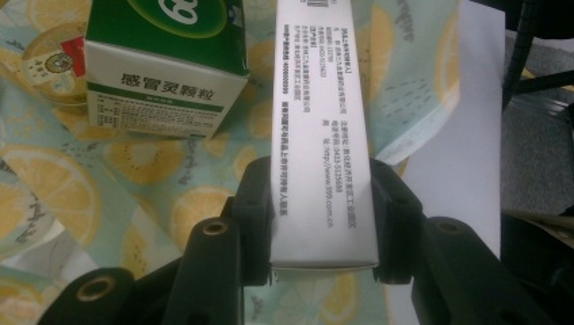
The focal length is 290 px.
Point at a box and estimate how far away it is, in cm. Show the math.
Position in the image: (165, 58)
Edges: (87, 69), (247, 69)
Apparent size = 247 - 87 = 160 px
Actual size ≈ 7.6 cm
Distance from the camera = focal length * actual size / apparent size = 290 * 7.6 / 160 = 13.8 cm
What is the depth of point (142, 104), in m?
0.168
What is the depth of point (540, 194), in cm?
100.7
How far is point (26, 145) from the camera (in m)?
0.197
